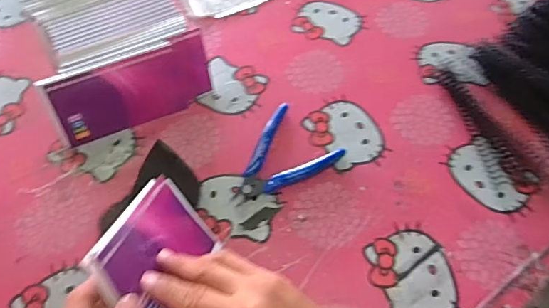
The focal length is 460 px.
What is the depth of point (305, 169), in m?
0.458
